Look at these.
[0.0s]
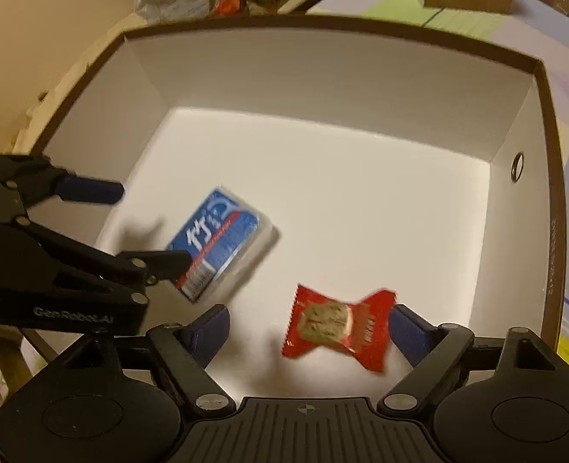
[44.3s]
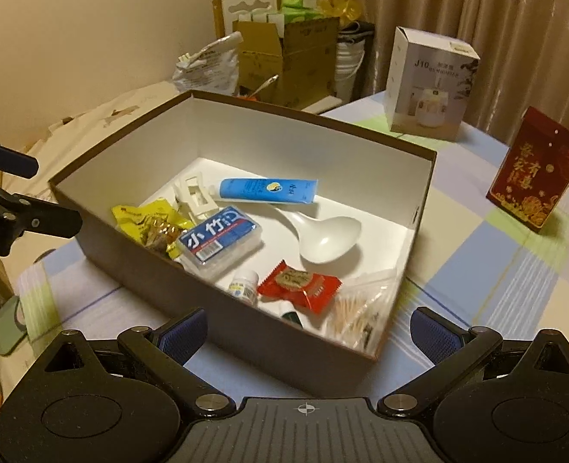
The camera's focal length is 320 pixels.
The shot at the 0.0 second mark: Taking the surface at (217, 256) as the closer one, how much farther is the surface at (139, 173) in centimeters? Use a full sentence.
The distance from the camera to the surface at (139, 173) exceeds that to the surface at (217, 256) by 9.1 centimeters.
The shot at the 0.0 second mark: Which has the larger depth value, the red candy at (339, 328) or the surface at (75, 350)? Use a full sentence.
Looking at the red candy at (339, 328) and the surface at (75, 350), the one further back is the red candy at (339, 328).
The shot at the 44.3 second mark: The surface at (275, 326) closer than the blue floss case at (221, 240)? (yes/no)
yes
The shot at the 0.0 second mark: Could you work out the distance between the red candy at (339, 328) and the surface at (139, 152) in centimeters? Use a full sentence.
Taking depth into account, the red candy at (339, 328) and the surface at (139, 152) are 26.8 centimeters apart.
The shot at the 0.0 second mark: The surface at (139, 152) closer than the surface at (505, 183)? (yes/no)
no
